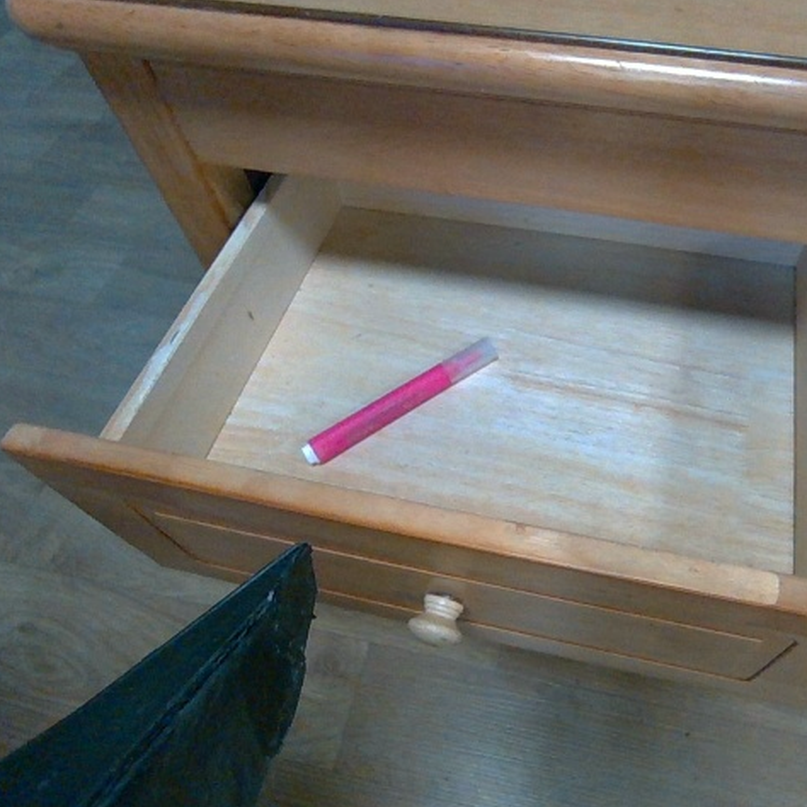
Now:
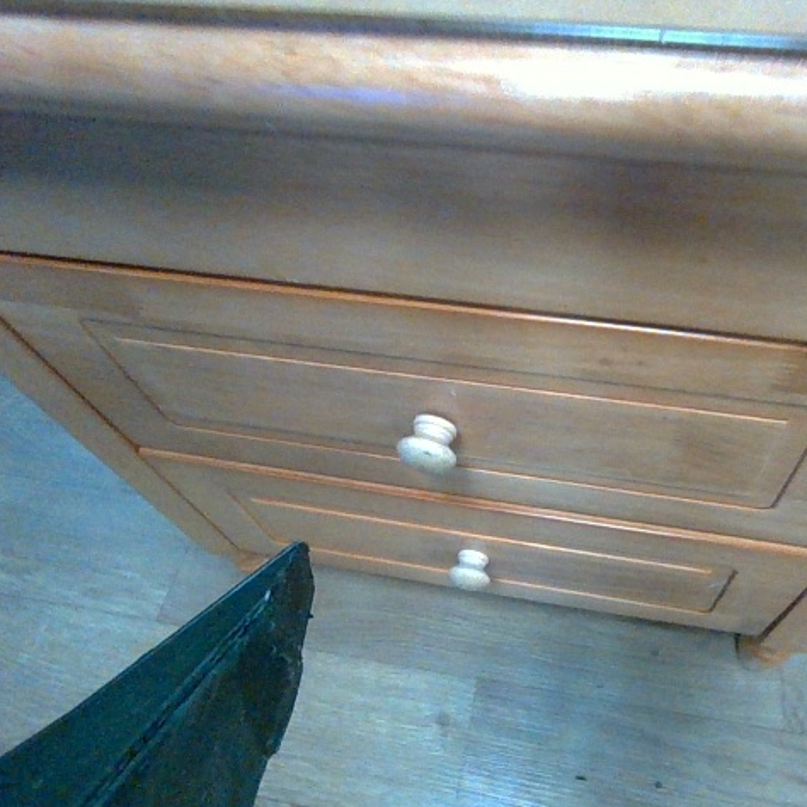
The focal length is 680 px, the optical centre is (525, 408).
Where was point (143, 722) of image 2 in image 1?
on the gripper
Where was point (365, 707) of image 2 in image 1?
hidden
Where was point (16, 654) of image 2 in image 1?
hidden
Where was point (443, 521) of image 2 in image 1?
hidden
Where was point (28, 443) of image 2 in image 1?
[135, 364]
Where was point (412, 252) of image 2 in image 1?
[539, 176]
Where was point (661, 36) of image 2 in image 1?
[704, 51]
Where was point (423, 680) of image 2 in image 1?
hidden
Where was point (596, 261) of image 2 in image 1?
[655, 183]
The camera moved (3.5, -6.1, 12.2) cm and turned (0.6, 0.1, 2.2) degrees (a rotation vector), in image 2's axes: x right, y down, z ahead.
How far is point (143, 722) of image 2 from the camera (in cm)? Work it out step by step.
Same point in image 1: it moves with the camera, so can't triangulate
Depth: about 6.5 cm
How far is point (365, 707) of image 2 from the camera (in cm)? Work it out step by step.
Same point in image 1: hidden, so can't triangulate
Depth: about 52.8 cm
